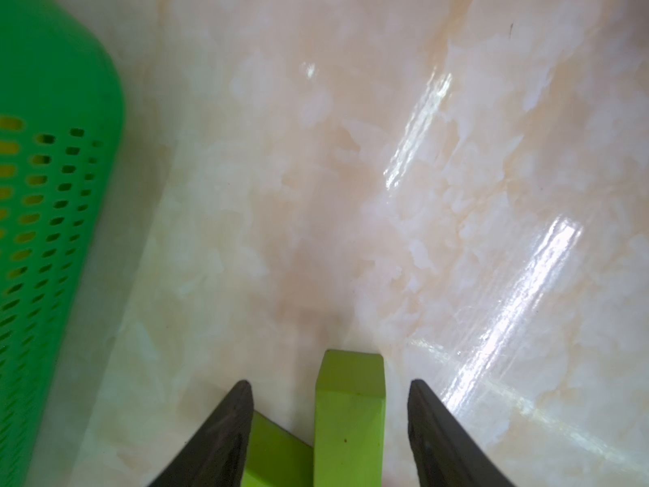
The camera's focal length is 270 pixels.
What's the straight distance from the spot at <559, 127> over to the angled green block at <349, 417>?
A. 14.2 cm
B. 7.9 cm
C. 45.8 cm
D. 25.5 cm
A
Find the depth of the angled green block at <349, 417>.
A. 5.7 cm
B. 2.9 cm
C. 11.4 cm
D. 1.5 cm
C
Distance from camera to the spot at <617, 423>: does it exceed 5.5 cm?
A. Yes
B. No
A
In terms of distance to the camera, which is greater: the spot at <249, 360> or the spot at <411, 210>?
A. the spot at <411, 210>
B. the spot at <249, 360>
B
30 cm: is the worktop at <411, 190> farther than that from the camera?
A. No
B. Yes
A
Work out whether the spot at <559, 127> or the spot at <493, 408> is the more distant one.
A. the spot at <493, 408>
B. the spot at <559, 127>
A
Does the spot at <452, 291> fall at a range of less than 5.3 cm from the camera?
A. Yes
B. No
B
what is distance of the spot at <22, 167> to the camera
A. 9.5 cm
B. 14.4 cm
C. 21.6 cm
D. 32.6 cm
A
